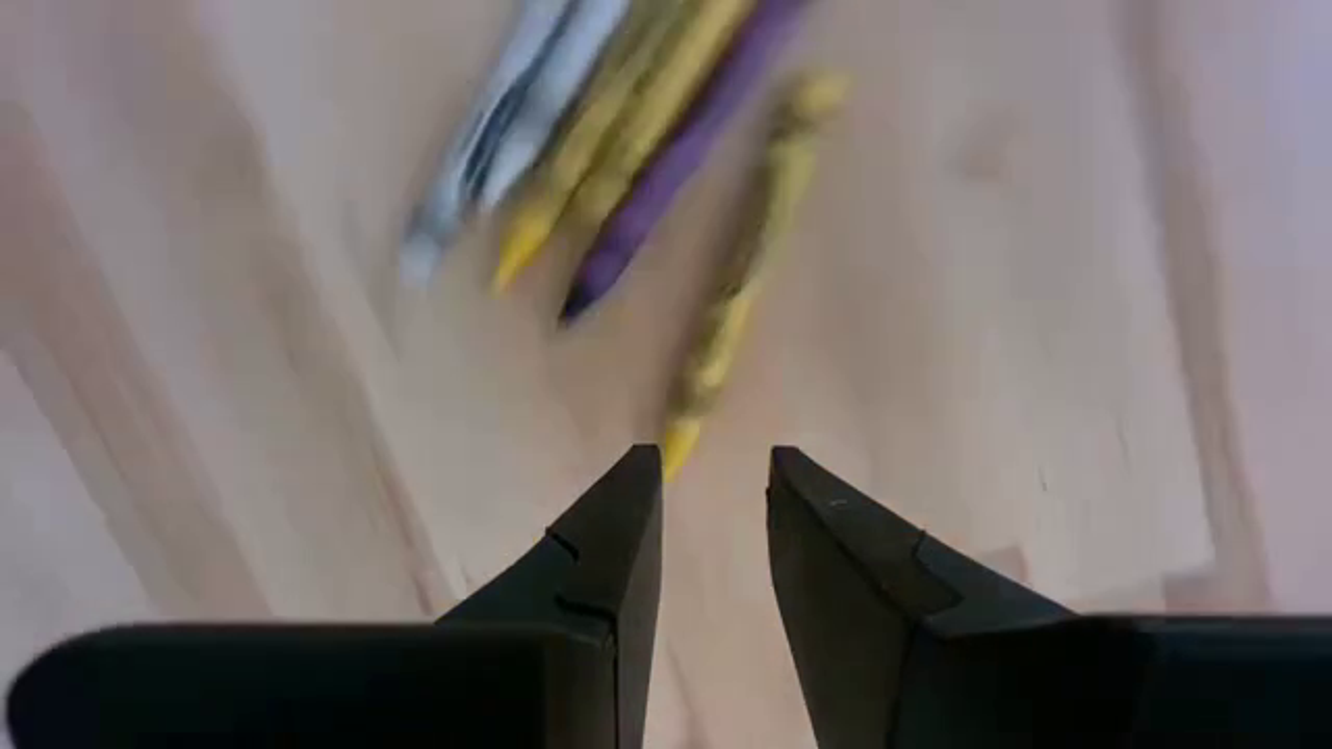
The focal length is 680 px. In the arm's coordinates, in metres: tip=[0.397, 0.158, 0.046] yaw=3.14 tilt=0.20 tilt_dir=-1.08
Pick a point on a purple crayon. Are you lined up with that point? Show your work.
Purple crayon: at (729, 82)
Spot straight below the gripper: (727, 416)
Offset right in the picture ≈ -0.001 m
Offset up in the picture ≈ 0.070 m
Picture right, in the arm's axes = (cos(yaw), sin(yaw)) = (cos(3.14), sin(3.14)) = (-1.000, 0.002)
Picture up, in the arm's axes = (-sin(yaw), cos(yaw)) = (-0.002, -1.000)
Move = offset right × picture right + offset up × picture up = -0.001 × (-1.000, 0.002) + 0.070 × (-0.002, -1.000) = (0.001, -0.070) m
New position = tip + move = (0.397, 0.158) + (0.001, -0.070) = (0.398, 0.088) m
Distance to move = √(0.001² + (-0.070)²) = 0.070 m
Lined up (within 0.02 m)? 0.070 ≥ 0.02, so no
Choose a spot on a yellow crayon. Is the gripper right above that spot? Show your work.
Yellow crayon: at (816, 96)
Spot straight below the gripper: (727, 416)
Offset right in the picture ≈ 0.017 m
Offset up in the picture ≈ 0.068 m
Picture right, in the arm's axes = (cos(yaw), sin(yaw)) = (cos(3.14), sin(3.14)) = (-1.000, 0.002)
Picture up, in the arm's axes = (-sin(yaw), cos(yaw)) = (-0.002, -1.000)
Move = offset right × picture right + offset up × picture up = 0.017 × (-1.000, 0.002) + 0.068 × (-0.002, -1.000) = (-0.017, -0.068) m
New position = tip + move = (0.397, 0.158) + (-0.017, -0.068) = (0.380, 0.090) m
Distance to move = √((-0.017)² + (-0.068)²) = 0.070 m
Lined up (within 0.02 m)? 0.070 ≥ 0.02, so no
